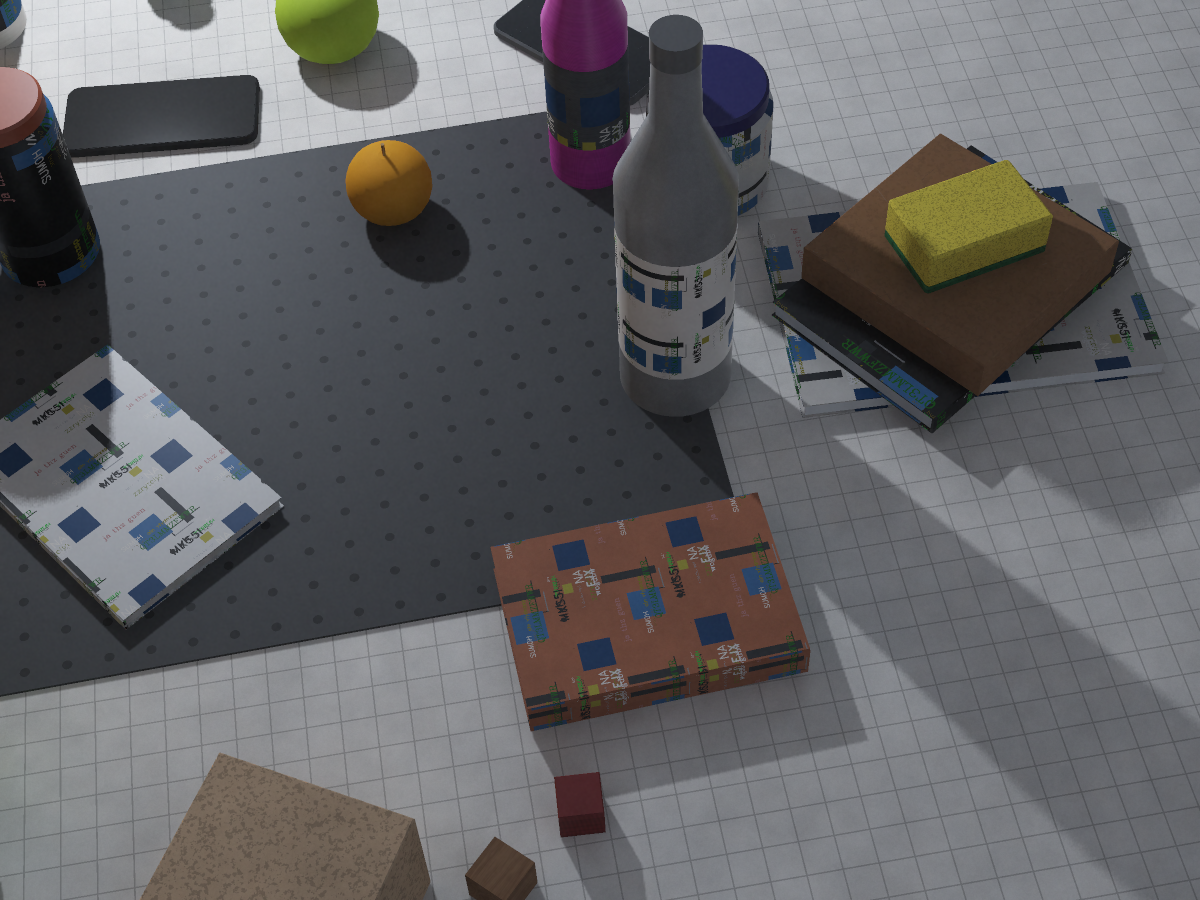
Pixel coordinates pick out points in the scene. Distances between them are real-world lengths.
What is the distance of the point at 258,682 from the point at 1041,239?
1.910 ft

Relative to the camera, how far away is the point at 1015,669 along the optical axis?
1145 mm

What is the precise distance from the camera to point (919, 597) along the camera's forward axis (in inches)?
46.36

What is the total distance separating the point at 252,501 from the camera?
1221 millimetres

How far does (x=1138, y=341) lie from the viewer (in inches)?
50.23

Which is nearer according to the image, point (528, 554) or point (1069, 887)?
point (1069, 887)

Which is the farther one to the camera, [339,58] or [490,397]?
[339,58]

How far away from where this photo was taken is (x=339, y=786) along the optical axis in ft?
3.653

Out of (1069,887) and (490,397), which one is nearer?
(1069,887)

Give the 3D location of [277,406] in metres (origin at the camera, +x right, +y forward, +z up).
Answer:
(-0.219, 1.280, 0.029)

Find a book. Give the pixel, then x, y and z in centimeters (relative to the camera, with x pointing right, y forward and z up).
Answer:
[648,611], at (2.9, 114.5, -9.8)

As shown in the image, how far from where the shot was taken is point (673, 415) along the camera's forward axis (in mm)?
1263

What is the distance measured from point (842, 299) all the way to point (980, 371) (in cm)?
11.5

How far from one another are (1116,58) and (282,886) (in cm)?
90.6

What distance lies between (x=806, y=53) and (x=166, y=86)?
497mm

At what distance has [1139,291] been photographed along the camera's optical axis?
130.2 cm

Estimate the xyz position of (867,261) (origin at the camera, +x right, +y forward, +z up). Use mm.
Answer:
(179, 1263, 126)

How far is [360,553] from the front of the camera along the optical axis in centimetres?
120.7
